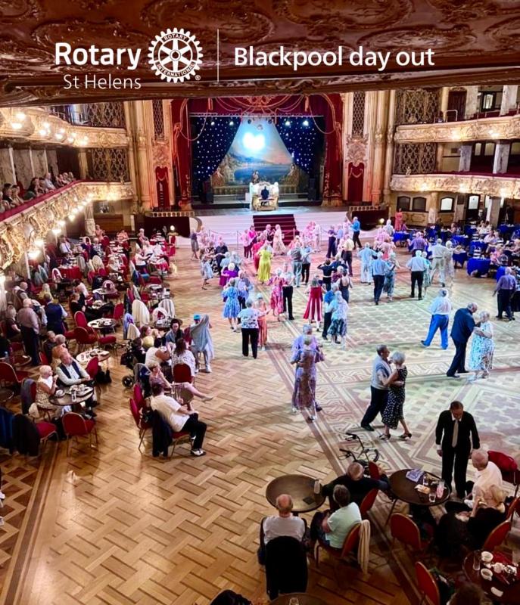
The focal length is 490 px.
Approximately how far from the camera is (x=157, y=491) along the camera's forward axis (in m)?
5.60

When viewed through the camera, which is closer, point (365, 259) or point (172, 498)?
point (172, 498)

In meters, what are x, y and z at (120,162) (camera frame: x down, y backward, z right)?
(-6.41, -22.34, -6.40)

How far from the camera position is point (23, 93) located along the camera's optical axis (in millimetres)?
4176

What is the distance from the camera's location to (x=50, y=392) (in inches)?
259

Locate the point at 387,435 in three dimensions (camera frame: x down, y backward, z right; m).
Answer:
(1.80, -6.56, 1.71)

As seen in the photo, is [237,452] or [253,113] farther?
[253,113]

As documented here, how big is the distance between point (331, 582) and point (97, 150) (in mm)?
21435

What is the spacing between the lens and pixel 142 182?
22.7 metres

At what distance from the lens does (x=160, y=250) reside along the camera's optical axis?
1609 cm

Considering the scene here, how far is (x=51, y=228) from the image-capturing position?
41.1 ft

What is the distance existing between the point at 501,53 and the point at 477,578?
382cm

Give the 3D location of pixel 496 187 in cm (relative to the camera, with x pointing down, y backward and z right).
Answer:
(-425, -1803, 875)

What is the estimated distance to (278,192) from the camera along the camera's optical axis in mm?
25797

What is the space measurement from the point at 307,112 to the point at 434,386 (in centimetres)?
1874

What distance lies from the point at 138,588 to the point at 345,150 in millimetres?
22619

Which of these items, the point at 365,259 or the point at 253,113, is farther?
the point at 253,113

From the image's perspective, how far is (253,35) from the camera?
8.46 feet

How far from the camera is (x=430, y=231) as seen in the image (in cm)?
1994

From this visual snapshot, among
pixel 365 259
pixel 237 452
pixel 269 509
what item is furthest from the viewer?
pixel 365 259

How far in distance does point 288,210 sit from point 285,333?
1404 centimetres

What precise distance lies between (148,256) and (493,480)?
12.6 metres

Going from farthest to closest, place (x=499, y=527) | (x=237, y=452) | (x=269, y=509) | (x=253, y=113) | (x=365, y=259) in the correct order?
(x=253, y=113) > (x=365, y=259) > (x=237, y=452) > (x=269, y=509) > (x=499, y=527)
